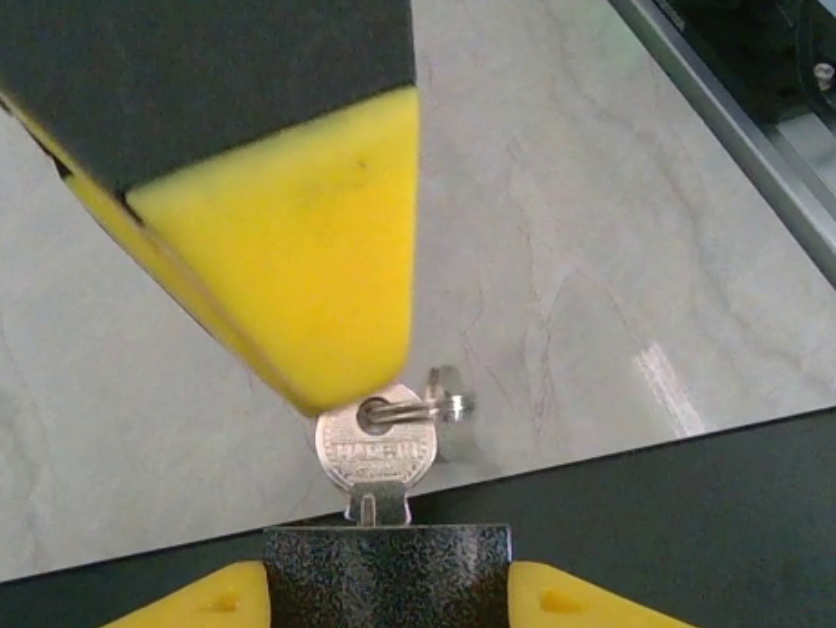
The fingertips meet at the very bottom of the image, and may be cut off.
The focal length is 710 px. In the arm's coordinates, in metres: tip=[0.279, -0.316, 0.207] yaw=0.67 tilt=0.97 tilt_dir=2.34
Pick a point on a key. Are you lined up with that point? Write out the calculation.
Key: pixel (374, 460)
Spot straight below the gripper: (392, 609)
Error right in the image: about -0.002 m
Error up in the image: about 0.018 m
Image right, in the arm's axes = (cos(yaw), sin(yaw)) = (cos(0.67), sin(0.67)) = (0.784, 0.621)
Image up, in the arm's axes = (-sin(yaw), cos(yaw)) = (-0.621, 0.784)
Move = error right * image right + error up * image up = -0.002 * (0.784, 0.621) + 0.018 * (-0.621, 0.784) = (-0.013, 0.013) m
Target = tip + move = (0.279, -0.316) + (-0.013, 0.013) = (0.266, -0.303) m
Length of the move = sqrt((-0.013)^2 + 0.013^2) = 0.018 m
Lined up (within 0.02 m)? 0.018 < 0.02, so yes
